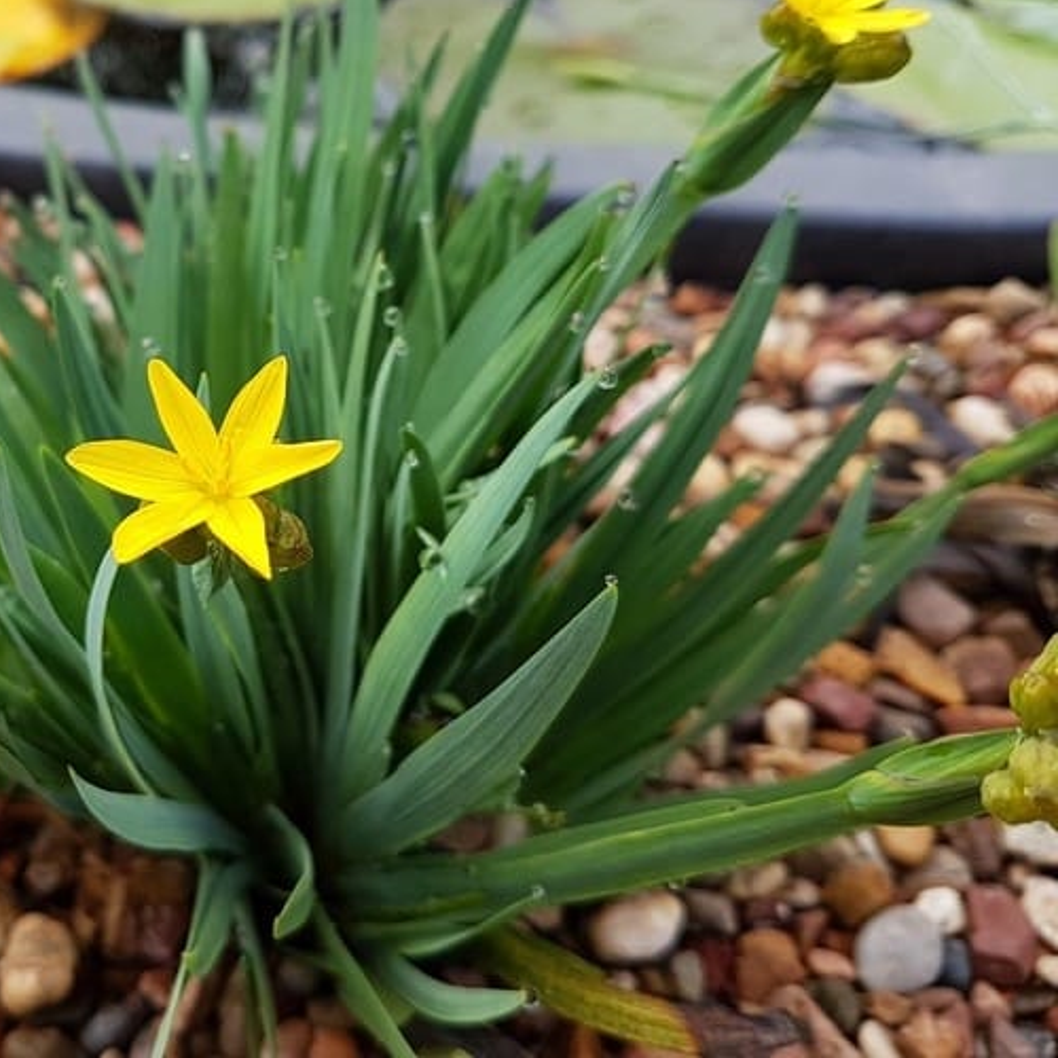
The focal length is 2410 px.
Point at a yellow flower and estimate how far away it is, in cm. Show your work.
Location: (204, 466)
Edges: (89, 479), (337, 441)
Size in pixels = sqrt((337 - 89)^2 + (479 - 441)^2) = 251 px
Real size: about 2.6 cm
Depth = focal length * real size / size in pixels = 2410 * 2.6 / 251 = 25.0 cm
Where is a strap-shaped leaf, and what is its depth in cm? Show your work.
Location: (477, 745)
Edges: (350, 858), (616, 608)
Size in pixels = sqrt((616 - 350)^2 + (858 - 608)^2) = 365 px
Real size: about 4.4 cm
Depth = focal length * real size / size in pixels = 2410 * 4.4 / 365 = 29.1 cm
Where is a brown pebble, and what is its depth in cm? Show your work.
Location: (999, 936)
Edges: (982, 885), (1016, 987)
Size in pixels = sqrt((1016 - 982)^2 + (987 - 885)^2) = 108 px
Real size: about 1.5 cm
Depth = focal length * real size / size in pixels = 2410 * 1.5 / 108 = 33.5 cm
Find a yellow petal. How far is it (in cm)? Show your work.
Location: (132, 468)
Edges: (68, 453), (197, 487)
Size in pixels = sqrt((197 - 68)^2 + (487 - 453)^2) = 133 px
Real size: about 1.4 cm
Depth = focal length * real size / size in pixels = 2410 * 1.4 / 133 = 25.4 cm
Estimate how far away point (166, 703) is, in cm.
31.8
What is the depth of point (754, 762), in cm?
37.1
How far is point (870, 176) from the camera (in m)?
0.473
